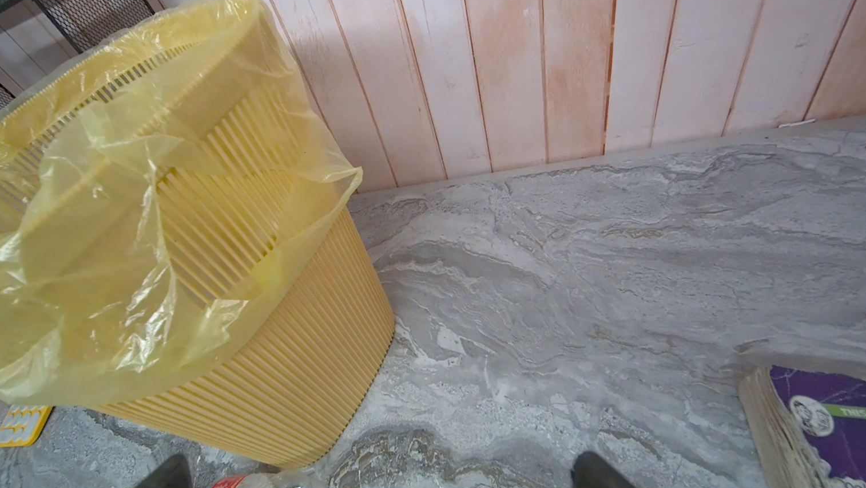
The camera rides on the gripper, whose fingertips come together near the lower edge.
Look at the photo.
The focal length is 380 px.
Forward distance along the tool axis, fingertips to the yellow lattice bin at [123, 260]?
3.1 inches
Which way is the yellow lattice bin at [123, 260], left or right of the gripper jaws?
Left
